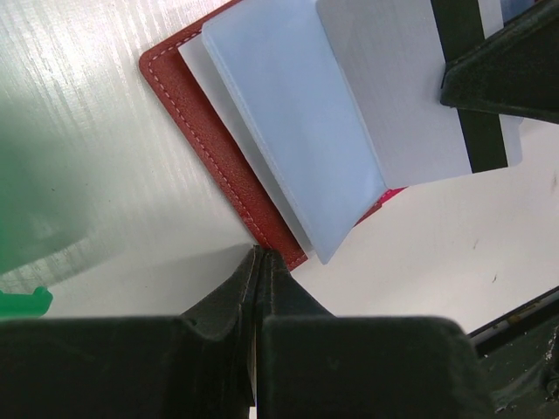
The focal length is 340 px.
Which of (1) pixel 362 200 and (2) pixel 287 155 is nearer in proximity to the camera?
(2) pixel 287 155

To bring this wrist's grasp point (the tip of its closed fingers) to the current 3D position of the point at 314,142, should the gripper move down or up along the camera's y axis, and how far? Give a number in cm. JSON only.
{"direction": "up", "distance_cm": 4.4}

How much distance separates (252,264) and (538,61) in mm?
110

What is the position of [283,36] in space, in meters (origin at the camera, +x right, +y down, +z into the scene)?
(0.001, -0.057, 0.109)

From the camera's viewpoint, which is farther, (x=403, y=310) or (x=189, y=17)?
(x=403, y=310)

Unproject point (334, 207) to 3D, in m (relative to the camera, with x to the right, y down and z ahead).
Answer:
(0.021, -0.002, 0.134)

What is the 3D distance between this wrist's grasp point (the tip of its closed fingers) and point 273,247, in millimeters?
5

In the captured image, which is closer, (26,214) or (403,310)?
(26,214)

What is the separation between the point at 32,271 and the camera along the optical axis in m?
0.123

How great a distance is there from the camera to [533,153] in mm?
188

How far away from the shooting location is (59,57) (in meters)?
0.104

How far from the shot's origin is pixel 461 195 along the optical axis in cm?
18.1

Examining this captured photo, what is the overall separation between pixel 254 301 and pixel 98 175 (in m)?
0.075

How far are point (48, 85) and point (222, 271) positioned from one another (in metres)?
0.091

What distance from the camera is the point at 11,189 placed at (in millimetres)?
112

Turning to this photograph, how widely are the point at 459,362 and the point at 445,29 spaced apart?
0.377 feet

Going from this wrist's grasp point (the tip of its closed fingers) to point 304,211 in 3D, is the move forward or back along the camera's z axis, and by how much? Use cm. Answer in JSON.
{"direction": "back", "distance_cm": 2.5}

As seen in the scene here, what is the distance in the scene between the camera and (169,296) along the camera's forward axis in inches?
5.66

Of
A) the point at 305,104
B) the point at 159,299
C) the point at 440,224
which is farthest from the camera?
the point at 440,224

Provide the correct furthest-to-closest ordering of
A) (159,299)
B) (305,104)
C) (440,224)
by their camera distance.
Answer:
(440,224) > (159,299) > (305,104)

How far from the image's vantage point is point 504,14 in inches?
4.20

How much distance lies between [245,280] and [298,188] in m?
0.038

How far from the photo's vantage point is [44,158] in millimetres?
112

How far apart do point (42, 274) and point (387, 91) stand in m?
0.145

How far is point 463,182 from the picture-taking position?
17.8cm

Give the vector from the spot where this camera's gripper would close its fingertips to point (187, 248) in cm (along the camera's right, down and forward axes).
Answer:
(-3.2, -0.5, -1.0)

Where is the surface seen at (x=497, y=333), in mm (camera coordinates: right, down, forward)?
(159, 88, 250)
